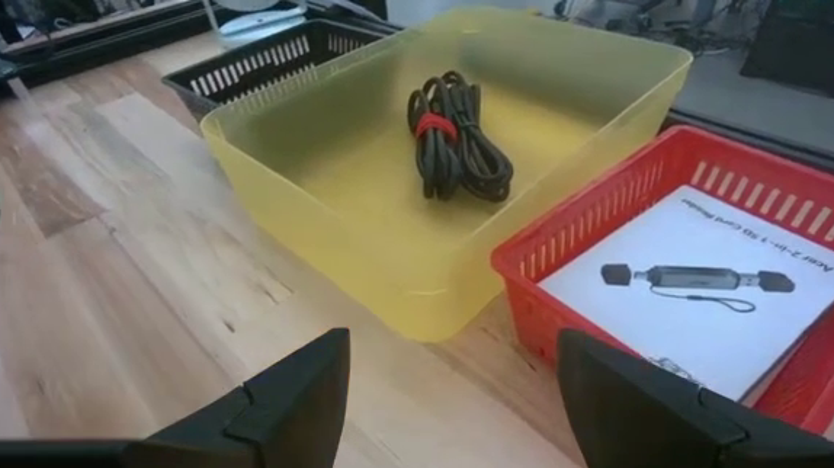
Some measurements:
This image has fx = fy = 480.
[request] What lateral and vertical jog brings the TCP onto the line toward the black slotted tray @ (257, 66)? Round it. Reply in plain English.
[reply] Aiming the tool tip at the black slotted tray @ (257, 66) without moving forward requires 0.14 m to the left and 0.07 m up.
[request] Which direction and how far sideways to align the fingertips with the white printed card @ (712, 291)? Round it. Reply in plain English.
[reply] The lateral move that lines the hand up with the white printed card @ (712, 291) is 0.12 m to the right.
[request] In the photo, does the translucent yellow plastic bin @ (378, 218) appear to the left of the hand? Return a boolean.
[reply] True
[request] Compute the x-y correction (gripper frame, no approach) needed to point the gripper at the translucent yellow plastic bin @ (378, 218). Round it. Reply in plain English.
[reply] To center the translucent yellow plastic bin @ (378, 218) on the tool axis, the gripper moves 0.03 m to the left and 0.02 m down.
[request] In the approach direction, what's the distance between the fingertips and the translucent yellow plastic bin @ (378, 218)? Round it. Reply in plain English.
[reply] The gripper's remaining advance to be level with the translucent yellow plastic bin @ (378, 218) is 0.20 m.
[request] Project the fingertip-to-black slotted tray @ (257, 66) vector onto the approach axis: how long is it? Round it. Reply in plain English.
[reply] In the pointing direction, the distance still to close between the jaws and the black slotted tray @ (257, 66) is 0.34 m.
